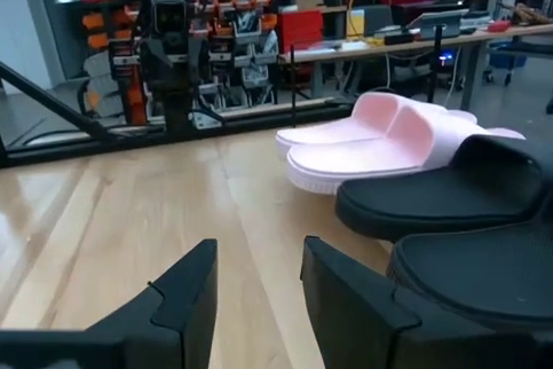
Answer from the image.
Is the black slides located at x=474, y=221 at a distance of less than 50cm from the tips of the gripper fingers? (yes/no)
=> yes
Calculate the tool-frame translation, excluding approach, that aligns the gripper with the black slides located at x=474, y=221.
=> right by 17.3cm and down by 6.0cm
